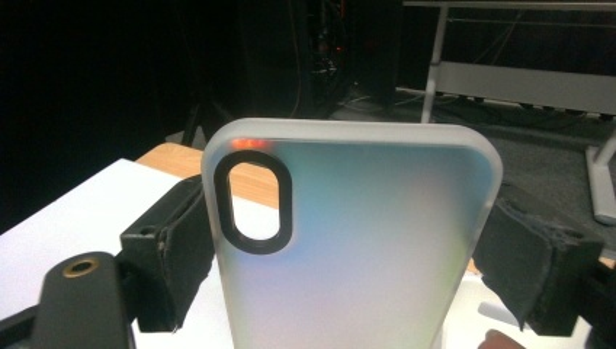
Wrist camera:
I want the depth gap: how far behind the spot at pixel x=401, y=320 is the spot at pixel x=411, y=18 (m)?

About 1.52 metres further away.

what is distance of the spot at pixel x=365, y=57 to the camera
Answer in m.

Approximately 1.82 metres.

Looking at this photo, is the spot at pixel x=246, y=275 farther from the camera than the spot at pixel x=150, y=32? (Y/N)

N.

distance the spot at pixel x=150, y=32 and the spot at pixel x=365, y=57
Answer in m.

Best guess: 1.12 metres.

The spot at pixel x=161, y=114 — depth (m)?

1.44 metres.

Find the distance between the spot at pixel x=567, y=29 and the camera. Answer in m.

Close to 1.39 metres.

